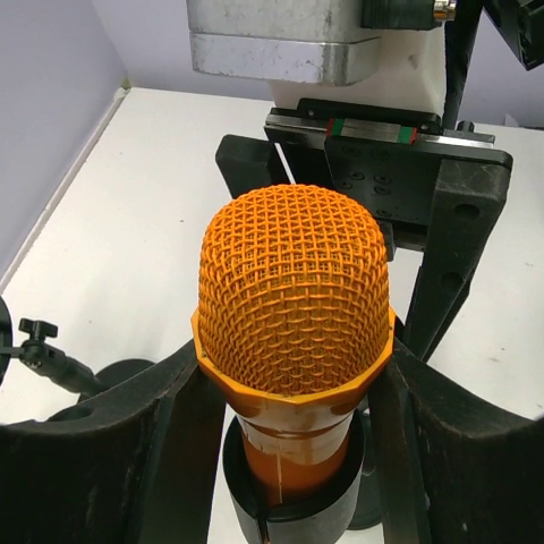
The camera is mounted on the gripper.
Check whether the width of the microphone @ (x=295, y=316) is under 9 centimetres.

yep

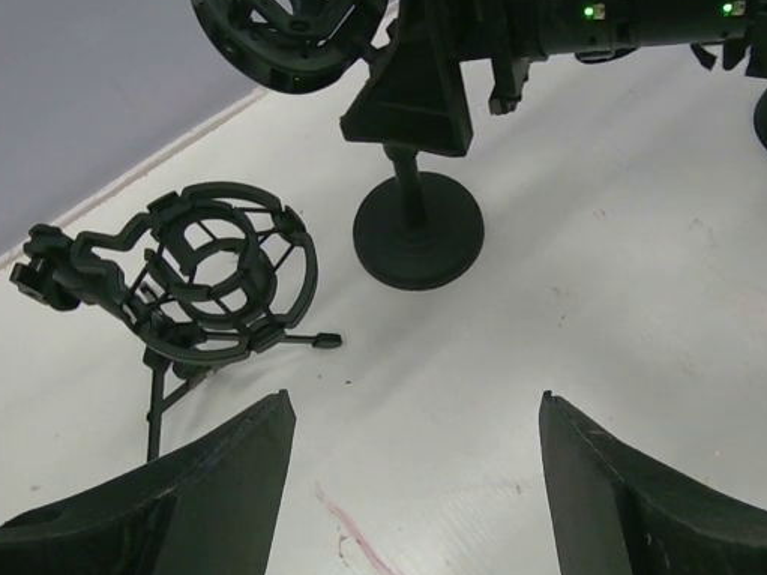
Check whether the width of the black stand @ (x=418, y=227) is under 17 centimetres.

yep

